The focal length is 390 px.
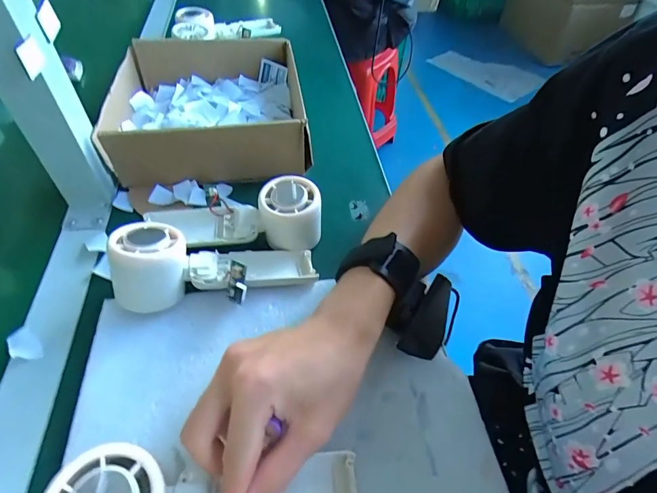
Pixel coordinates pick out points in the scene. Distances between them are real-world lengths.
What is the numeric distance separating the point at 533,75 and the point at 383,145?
120.5 centimetres

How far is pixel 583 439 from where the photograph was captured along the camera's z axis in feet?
0.791

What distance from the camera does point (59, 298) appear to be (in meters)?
0.334

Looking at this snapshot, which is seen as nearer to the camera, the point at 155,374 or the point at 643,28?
the point at 643,28

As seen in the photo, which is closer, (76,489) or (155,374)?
(76,489)

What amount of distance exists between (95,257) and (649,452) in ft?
1.402

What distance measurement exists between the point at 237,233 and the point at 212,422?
0.601 ft

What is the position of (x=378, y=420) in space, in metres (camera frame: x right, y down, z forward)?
(0.035, 0.122, 0.275)

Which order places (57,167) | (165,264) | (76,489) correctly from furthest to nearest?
(57,167) → (165,264) → (76,489)

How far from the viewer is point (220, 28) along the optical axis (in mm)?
649

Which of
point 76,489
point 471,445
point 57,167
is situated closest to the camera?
point 76,489

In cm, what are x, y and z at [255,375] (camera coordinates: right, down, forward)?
(-3.8, 6.7, 20.3)

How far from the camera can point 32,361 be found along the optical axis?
0.298 meters

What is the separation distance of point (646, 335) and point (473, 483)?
0.458 feet

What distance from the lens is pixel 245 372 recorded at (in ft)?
0.670

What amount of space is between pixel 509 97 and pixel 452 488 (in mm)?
2411

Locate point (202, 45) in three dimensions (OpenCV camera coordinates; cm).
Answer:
(-16.4, -26.3, 51.1)

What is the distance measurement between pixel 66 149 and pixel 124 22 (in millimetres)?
856

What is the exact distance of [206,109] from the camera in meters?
0.463

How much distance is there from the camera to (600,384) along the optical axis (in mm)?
235

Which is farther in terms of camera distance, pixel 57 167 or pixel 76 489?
pixel 57 167

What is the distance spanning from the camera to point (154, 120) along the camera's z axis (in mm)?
461

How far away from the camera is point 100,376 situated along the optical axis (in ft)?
0.952
